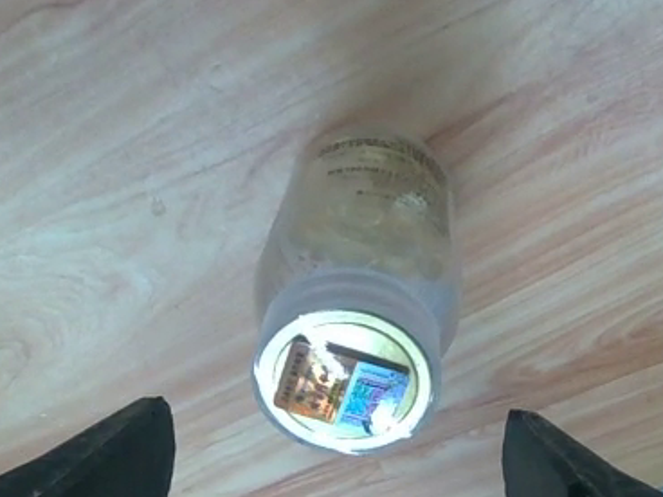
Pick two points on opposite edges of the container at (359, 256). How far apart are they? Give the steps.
True span ≈ 4.7 cm
Opposite edges: (256, 286), (457, 294)
Span in the image = √((457 − 256)² + (294 − 286)²) = 201 px
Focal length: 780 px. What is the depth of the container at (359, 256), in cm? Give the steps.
Distance from the camera = focal length × true span / span in the image = 780 × 4.7 / 201 = 18.2 cm
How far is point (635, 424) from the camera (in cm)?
28.2
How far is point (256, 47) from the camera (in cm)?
21.7
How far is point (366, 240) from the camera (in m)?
0.174
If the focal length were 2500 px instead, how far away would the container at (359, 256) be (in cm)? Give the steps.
Distance from the camera = focal length × true span / span in the image = 2500 × 4.7 / 201 = 58.5 cm
